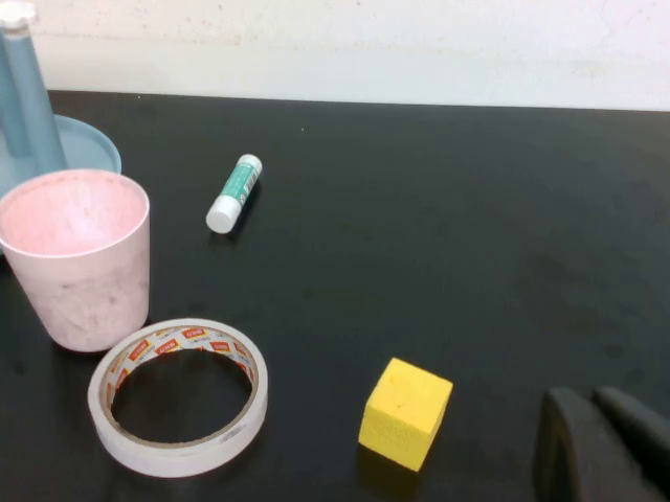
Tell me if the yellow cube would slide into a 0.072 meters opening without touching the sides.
Yes

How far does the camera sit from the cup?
Approx. 0.31 meters

